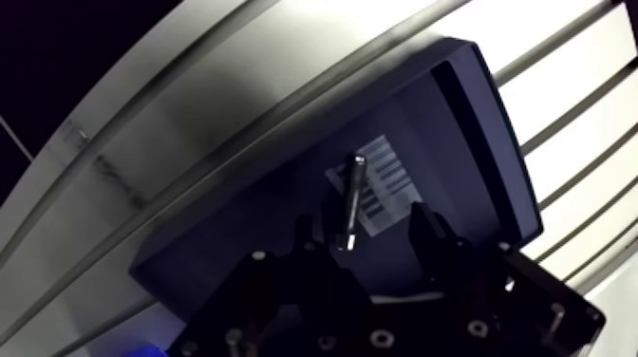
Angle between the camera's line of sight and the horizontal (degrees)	64
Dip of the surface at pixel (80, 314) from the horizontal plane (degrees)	0
